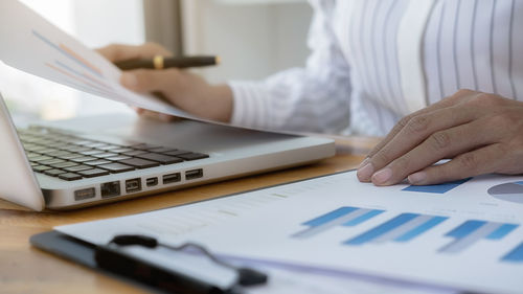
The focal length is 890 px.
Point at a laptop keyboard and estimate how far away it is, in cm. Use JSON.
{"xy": [93, 155], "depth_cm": 80.6}
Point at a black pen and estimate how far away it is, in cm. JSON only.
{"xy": [167, 63], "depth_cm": 120.7}
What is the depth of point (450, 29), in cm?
107.0
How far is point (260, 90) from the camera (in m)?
1.316
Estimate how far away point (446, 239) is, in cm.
58.0
